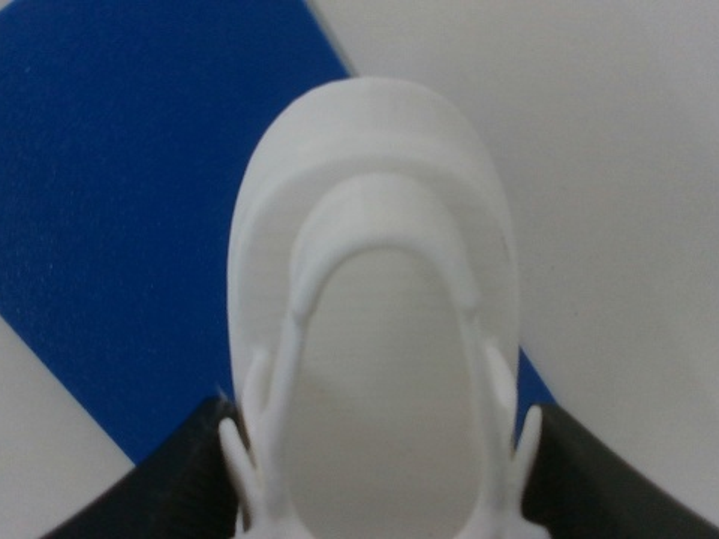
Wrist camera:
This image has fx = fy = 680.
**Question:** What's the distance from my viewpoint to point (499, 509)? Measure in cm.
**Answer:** 13 centimeters

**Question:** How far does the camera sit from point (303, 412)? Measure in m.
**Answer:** 0.12 meters

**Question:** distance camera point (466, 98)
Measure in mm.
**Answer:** 176 millimeters

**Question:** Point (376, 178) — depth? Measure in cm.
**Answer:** 14 centimeters

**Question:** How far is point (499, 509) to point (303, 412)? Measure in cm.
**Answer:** 4 centimeters

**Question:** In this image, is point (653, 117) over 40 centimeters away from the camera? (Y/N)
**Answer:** N

